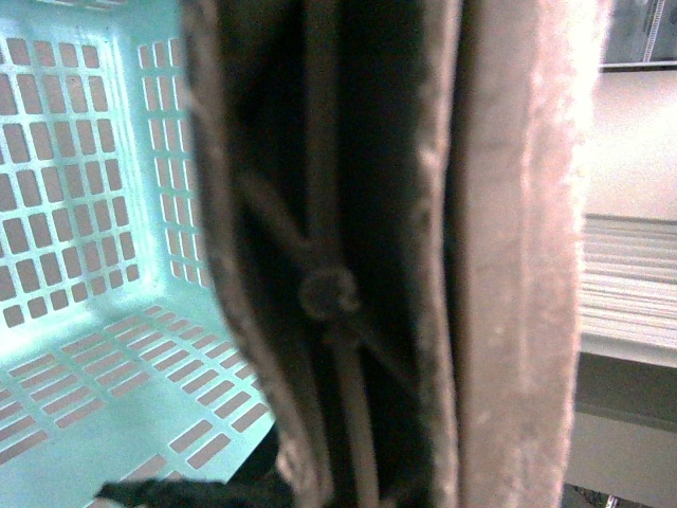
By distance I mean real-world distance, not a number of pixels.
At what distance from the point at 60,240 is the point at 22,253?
0.074 ft

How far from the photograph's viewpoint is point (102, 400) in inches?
9.76

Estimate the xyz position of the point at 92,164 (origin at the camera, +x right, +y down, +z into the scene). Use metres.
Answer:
(-0.165, -0.064, 0.281)

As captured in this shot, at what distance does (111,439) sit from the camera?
226 millimetres

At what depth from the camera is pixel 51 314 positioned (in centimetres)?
28.5

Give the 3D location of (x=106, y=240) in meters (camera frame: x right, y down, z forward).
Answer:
(-0.167, -0.014, 0.302)

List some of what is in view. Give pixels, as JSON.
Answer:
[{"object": "handle", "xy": [509, 265]}]

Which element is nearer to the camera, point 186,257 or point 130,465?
point 130,465

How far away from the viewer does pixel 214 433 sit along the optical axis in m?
0.233

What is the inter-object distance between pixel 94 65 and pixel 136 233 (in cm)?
11.6

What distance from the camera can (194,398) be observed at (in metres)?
0.253

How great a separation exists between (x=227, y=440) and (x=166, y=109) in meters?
0.212

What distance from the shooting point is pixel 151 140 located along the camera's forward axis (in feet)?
0.966

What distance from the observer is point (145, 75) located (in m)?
0.276

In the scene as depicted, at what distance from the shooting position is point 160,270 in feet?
1.092

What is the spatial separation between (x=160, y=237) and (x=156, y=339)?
78 mm
